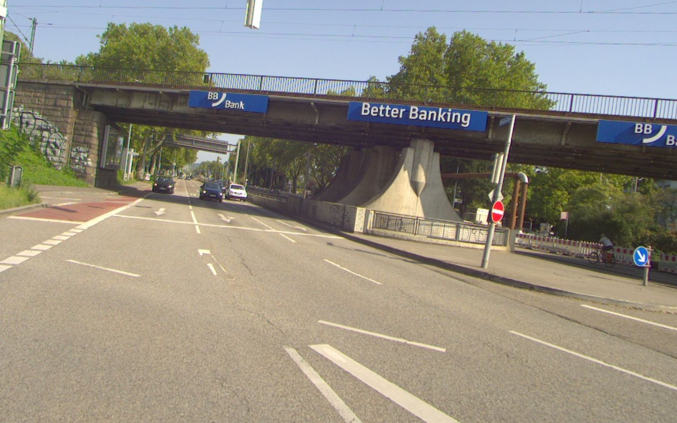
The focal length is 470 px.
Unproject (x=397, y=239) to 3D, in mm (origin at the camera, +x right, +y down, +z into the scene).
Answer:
(2459, 1099, 19667)

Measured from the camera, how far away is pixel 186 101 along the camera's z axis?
27952mm

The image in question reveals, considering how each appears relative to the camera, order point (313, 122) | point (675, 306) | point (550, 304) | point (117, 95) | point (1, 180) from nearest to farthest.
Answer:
point (550, 304)
point (675, 306)
point (1, 180)
point (313, 122)
point (117, 95)

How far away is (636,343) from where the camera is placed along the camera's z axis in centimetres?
731

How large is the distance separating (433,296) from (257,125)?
71.8ft

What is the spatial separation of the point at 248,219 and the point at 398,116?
348 inches

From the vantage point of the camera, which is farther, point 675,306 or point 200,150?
point 200,150

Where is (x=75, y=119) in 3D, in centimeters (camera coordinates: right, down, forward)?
(-1688, -565, 2939)

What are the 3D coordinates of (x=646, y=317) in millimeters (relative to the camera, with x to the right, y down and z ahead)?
(6172, 2053, 9764)

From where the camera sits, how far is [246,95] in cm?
2542

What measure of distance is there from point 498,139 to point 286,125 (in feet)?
42.2

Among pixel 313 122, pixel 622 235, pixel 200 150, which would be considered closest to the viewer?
pixel 313 122

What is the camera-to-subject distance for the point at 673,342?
778 cm

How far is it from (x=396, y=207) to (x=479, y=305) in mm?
14879

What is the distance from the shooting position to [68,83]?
29.1 metres

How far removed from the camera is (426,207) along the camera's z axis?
78.3 feet

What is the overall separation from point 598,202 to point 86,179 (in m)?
37.8

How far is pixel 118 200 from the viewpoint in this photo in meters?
25.1

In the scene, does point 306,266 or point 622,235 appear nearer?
point 306,266

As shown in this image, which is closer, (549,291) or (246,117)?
(549,291)

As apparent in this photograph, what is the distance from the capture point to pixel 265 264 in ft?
32.2

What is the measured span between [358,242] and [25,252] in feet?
40.8

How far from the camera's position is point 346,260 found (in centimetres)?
1256
